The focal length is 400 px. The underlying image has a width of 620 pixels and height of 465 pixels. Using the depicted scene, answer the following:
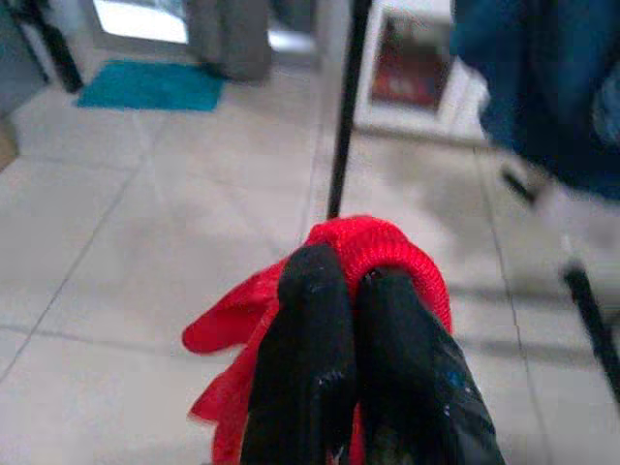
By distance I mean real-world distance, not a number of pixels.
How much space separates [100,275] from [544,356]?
41.84 inches

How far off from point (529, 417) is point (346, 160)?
675mm

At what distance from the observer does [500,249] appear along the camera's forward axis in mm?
1067

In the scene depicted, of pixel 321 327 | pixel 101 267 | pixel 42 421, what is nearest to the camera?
pixel 321 327

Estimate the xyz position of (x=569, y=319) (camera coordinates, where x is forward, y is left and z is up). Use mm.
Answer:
(948, -626, -208)

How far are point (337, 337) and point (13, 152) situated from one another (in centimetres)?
141.7

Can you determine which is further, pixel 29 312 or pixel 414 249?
pixel 29 312

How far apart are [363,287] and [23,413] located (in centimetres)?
94.8

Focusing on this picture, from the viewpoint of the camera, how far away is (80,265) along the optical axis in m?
0.948

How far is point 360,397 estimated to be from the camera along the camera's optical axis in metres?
0.065

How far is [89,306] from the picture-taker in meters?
0.889

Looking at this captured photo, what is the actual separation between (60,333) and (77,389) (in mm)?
139

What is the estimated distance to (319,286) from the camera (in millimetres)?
70

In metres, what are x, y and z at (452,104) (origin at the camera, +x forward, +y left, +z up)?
(1.208, -0.435, 0.404)

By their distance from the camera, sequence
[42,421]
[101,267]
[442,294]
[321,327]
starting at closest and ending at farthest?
[321,327]
[442,294]
[42,421]
[101,267]

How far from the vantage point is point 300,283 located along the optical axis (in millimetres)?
72

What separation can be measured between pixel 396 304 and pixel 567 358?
1.040 metres

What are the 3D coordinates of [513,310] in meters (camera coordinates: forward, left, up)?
(0.955, -0.493, -0.188)

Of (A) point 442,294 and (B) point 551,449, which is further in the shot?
(B) point 551,449

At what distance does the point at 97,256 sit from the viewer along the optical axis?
96.6 cm

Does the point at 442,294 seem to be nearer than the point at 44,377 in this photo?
Yes

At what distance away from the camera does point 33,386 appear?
30.87 inches

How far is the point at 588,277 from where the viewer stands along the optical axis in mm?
1006
